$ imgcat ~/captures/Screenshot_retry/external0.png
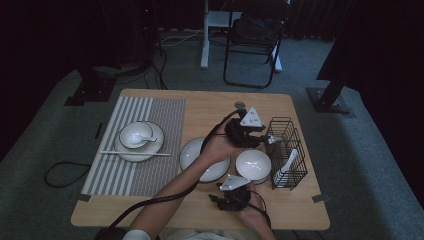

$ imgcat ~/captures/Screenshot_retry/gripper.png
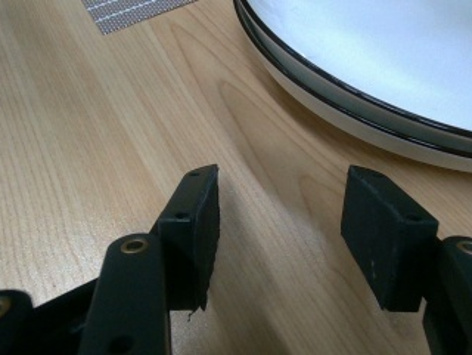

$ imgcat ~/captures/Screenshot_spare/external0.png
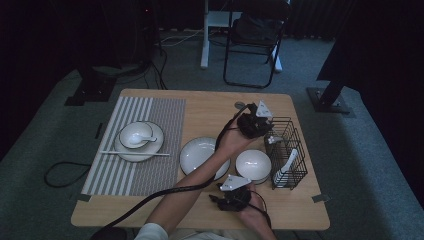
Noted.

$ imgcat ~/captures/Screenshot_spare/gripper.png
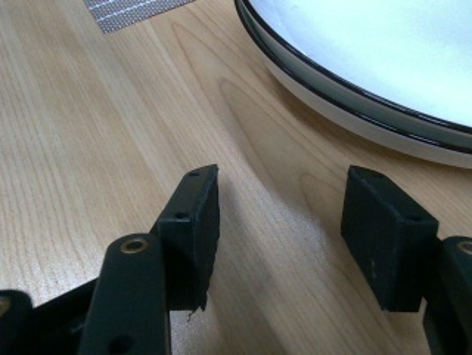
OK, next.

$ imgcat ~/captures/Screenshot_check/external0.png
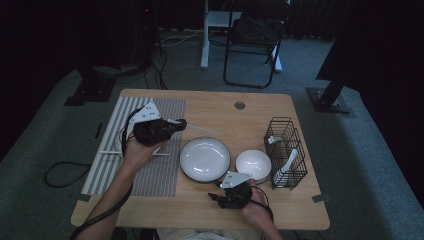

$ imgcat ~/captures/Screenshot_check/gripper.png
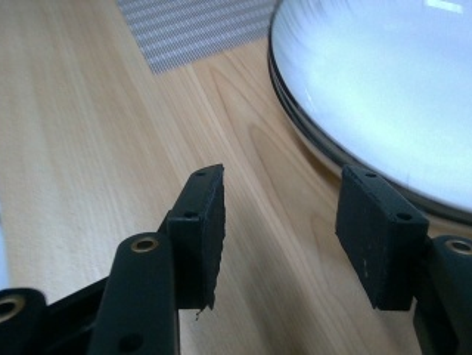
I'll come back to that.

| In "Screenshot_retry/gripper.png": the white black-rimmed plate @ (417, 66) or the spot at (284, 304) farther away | the white black-rimmed plate @ (417, 66) |
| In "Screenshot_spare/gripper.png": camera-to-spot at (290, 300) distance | 10 centimeters |
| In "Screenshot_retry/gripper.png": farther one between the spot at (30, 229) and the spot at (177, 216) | the spot at (30, 229) |
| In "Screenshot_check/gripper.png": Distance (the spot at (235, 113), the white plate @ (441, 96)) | 11 centimeters |
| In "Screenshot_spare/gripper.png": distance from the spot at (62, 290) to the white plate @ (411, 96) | 14 centimeters |
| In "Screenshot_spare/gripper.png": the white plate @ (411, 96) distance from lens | 12 centimeters |
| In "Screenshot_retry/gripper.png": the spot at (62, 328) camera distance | 6 centimeters |
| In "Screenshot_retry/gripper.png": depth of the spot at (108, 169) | 12 centimeters |
